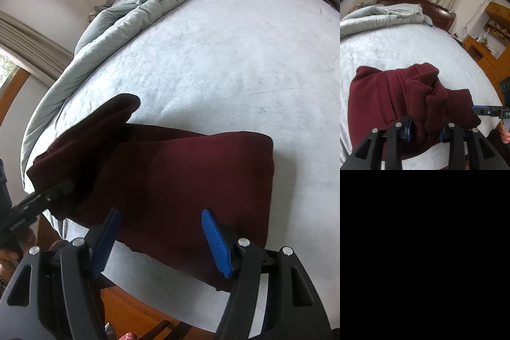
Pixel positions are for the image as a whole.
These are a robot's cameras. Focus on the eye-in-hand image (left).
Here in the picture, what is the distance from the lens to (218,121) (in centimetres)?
20.4

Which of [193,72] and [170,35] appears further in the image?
[170,35]

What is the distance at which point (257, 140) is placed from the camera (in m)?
0.130

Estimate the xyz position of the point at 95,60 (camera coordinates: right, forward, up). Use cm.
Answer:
(-32.3, 53.7, 49.2)

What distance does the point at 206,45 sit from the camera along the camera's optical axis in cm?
29.3

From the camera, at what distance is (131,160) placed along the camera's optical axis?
19.2 cm

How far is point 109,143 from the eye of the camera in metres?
0.210

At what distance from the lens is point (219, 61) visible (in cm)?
25.1

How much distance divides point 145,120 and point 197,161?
0.156 meters

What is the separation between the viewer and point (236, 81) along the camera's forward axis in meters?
0.213

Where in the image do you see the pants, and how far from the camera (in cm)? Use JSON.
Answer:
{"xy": [200, 183], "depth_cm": 14.8}

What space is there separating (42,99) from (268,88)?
0.814 m

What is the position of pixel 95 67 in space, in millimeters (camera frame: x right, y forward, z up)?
(-333, 570, 477)

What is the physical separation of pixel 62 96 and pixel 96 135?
61.3 cm

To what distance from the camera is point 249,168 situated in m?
0.127

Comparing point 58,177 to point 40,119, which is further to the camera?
point 40,119

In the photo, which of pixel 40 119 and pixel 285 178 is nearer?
pixel 285 178

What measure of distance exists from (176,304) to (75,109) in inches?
23.97
